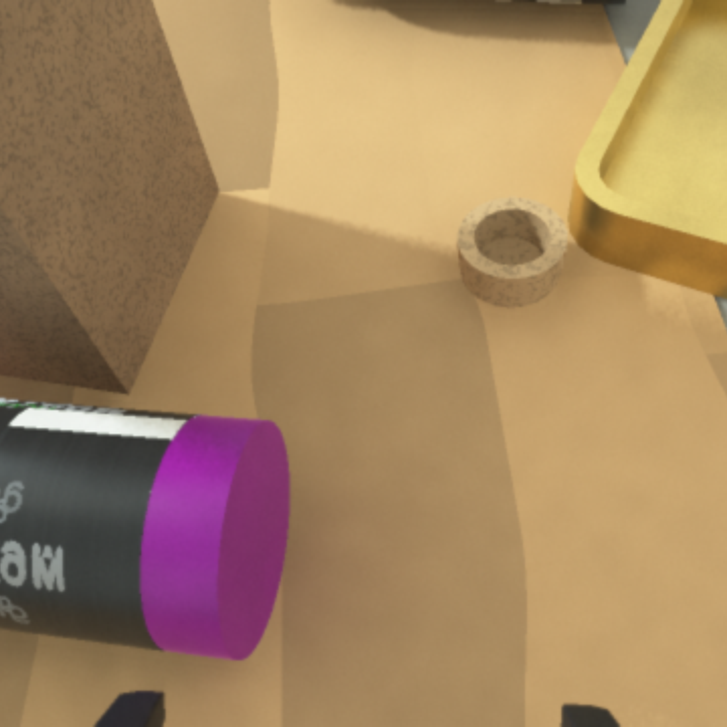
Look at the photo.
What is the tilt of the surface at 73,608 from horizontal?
63 degrees
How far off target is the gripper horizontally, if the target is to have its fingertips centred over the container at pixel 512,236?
13.5 cm
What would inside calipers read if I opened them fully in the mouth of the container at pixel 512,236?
2.1 cm
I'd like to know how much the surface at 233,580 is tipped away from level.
90 degrees
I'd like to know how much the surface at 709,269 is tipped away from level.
90 degrees
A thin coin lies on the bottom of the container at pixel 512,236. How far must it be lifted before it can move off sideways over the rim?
1.1 cm
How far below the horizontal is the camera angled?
56 degrees
